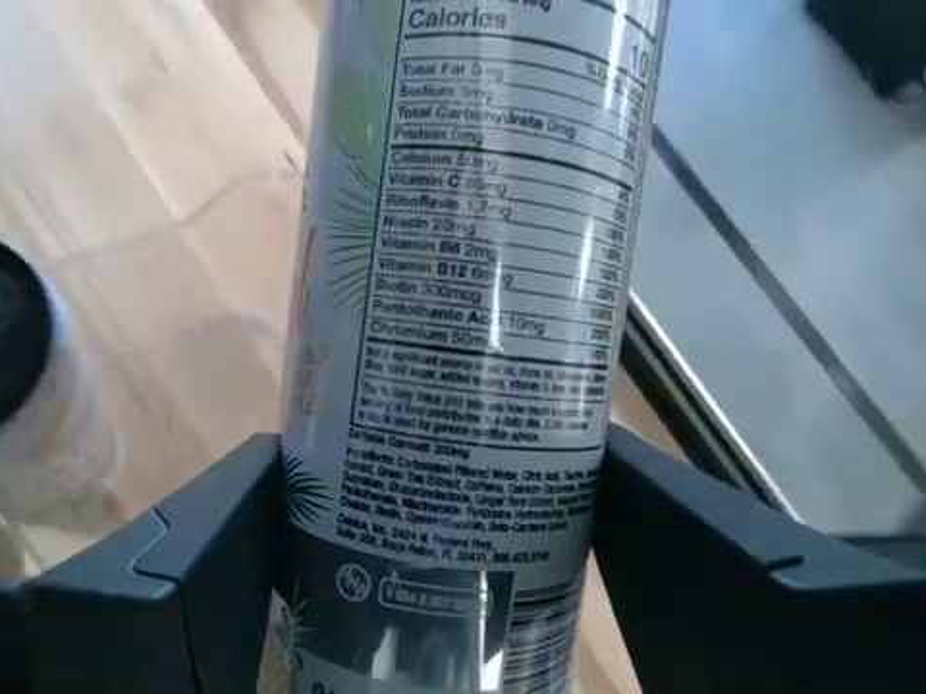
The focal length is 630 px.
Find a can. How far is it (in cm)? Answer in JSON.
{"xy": [471, 290], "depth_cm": 8.4}
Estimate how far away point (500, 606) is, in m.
0.08
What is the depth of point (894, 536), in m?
0.39
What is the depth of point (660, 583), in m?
0.08
